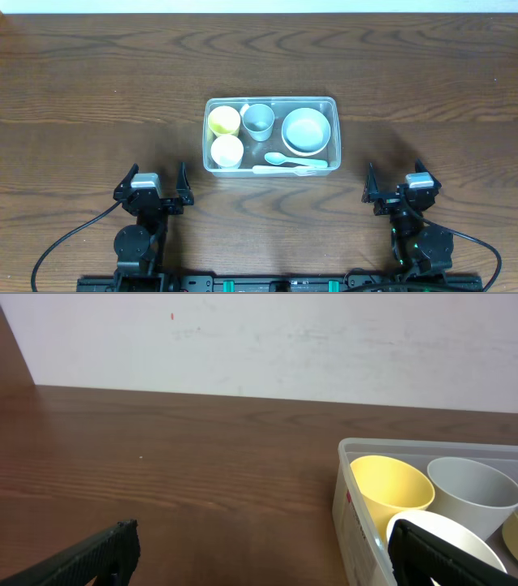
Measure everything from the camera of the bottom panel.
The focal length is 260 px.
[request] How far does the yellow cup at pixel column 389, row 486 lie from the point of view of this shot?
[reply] 0.283 m.
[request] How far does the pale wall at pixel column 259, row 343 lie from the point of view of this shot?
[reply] 0.539 m.
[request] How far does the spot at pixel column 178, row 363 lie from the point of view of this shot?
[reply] 0.578 m.
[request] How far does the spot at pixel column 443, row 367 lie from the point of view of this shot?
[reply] 0.556 m.
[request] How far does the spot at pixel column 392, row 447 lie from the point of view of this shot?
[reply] 0.289 m.
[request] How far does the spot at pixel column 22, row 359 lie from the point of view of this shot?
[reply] 0.587 m.
